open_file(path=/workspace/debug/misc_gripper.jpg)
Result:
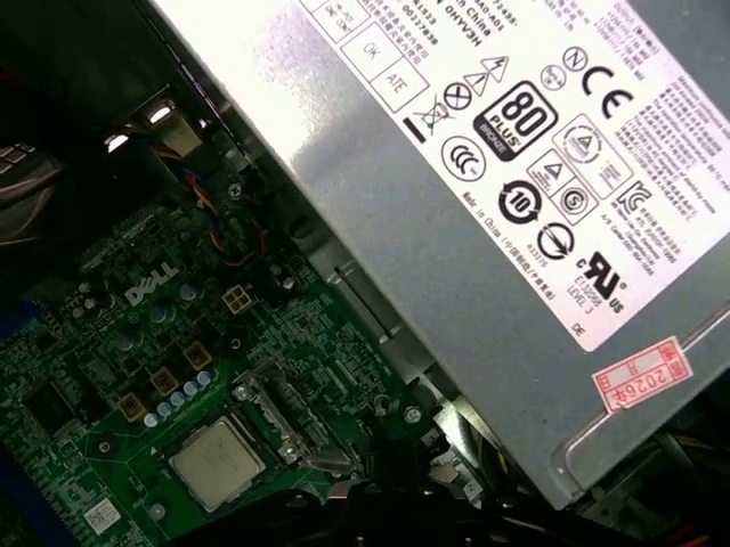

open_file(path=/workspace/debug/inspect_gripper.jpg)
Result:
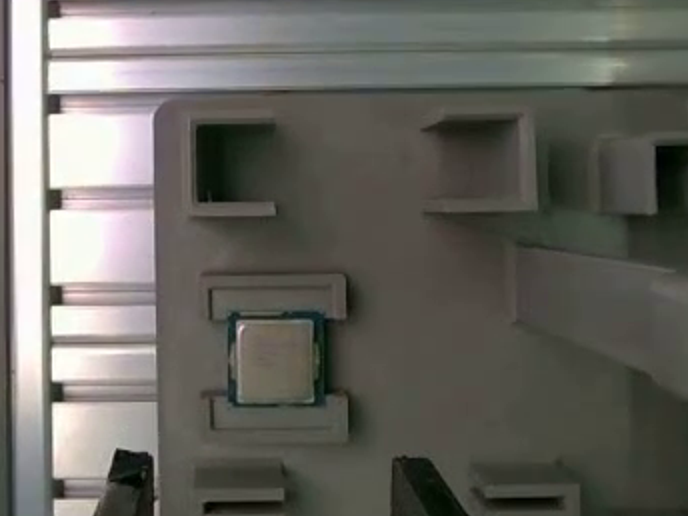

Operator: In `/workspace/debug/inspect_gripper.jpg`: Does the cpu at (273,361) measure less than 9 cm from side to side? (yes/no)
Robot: yes
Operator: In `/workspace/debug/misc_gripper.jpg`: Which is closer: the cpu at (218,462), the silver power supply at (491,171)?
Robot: That's the silver power supply.
